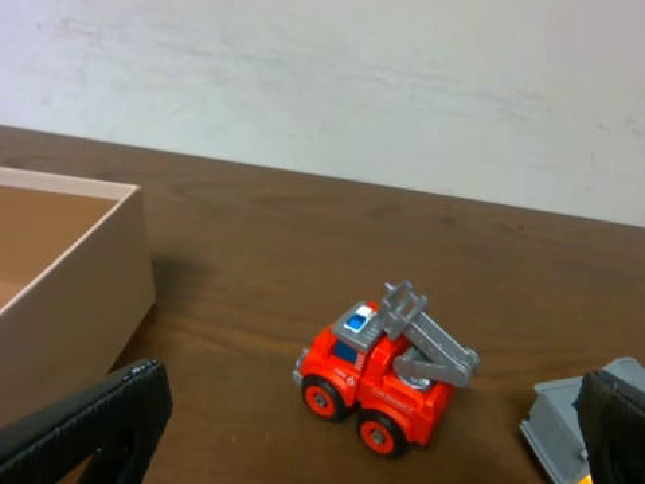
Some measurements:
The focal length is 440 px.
From the fingertips, how far forward (along the gripper axis) is the grey-yellow truck at (559, 418)? A rough figure will do.
=> 0.10 m
Say whether the arm needs to shift left or right to align with the grey-yellow truck at (559, 418).
=> right
Using the camera on the wrist, should the hand be nudged up or down to point right at the grey-yellow truck at (559, 418)?
=> down
from the fingertips, is the red fire truck at (380, 370) under 0.4 m away
Reply YES or NO.
=> YES
